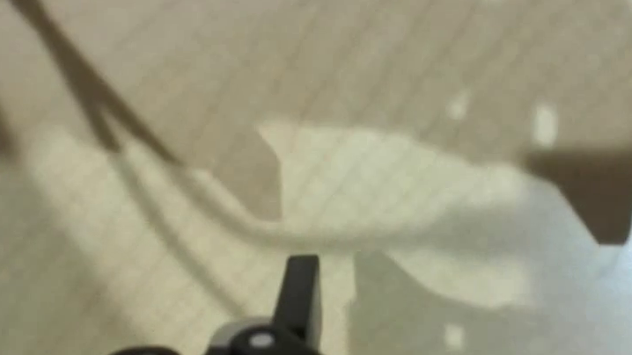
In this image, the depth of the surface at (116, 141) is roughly 7 inches.
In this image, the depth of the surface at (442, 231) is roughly 7 inches.
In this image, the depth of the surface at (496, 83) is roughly 7 inches.
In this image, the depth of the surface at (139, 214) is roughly 8 inches.
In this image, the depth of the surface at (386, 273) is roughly 8 inches.
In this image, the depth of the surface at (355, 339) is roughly 8 inches.
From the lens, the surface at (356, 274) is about 8 inches away.
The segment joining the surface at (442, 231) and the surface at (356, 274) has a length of 1 inch.
